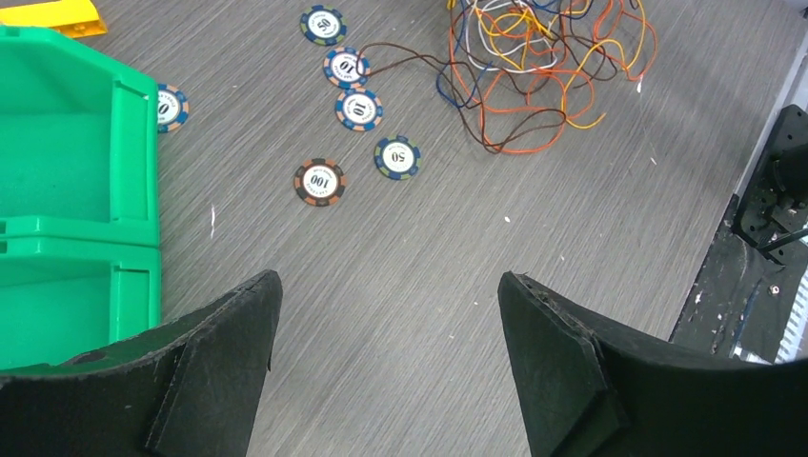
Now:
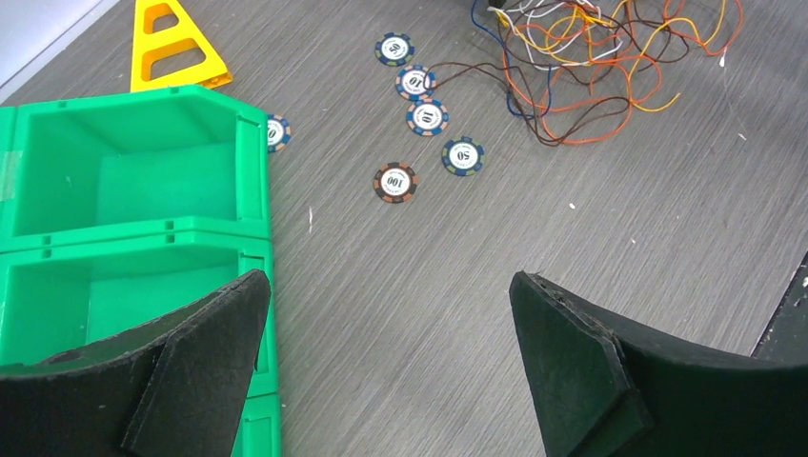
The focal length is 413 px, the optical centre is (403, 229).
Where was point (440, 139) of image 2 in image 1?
[373, 136]
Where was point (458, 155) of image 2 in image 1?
[393, 156]
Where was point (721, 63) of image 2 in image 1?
[638, 88]
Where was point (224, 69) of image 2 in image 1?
[94, 16]
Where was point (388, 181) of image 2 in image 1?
[311, 180]
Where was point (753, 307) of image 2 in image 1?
[658, 322]
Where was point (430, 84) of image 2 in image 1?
[363, 71]
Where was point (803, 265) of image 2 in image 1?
[696, 283]
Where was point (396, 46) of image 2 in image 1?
[326, 22]
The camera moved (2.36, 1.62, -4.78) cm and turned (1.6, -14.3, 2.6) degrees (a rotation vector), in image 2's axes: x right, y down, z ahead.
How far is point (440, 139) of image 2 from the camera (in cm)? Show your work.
Match in image 1: (373, 136)
Lens distortion: small
Corrected for the turn = (373, 136) rotated by (-1.6, 14.3, -2.6) degrees = (473, 146)
Shift in x = 473 - 440 = 33 px
Pixels from centre = 473 - 403 = 70 px
Depth = (focal length * move right - pixels from centre * move ahead) / shift = (413 * 2.36 - 70 * (-4.78)) / 33 = (974.68 - (-334.6)) / 33 = 1309.28 / 33 = 39.7 cm
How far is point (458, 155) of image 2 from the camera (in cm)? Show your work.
Match in image 1: (393, 156)
Lens distortion: small
Corrected for the turn = (393, 156) rotated by (-1.6, 14.3, -2.6) degrees = (494, 164)
Shift in x = 494 - 458 = 36 px
Pixels from centre = 494 - 403 = 91 px
Depth = (focal length * move right - pixels from centre * move ahead) / shift = (413 * 2.36 - 91 * (-4.78)) / 36 = (974.68 - (-434.98)) / 36 = 1409.66 / 36 = 39.2 cm
